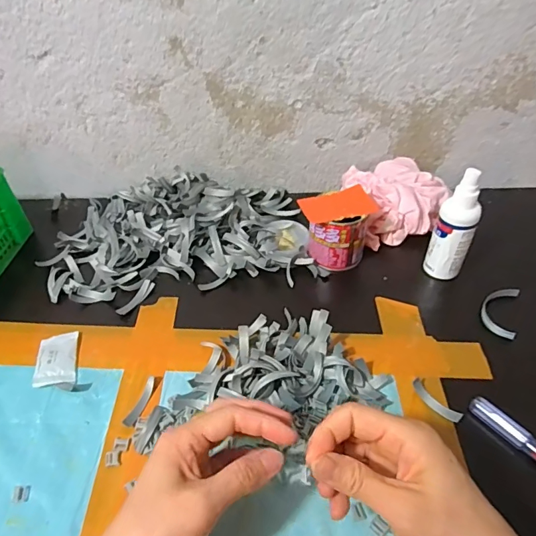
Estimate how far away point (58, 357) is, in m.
0.453
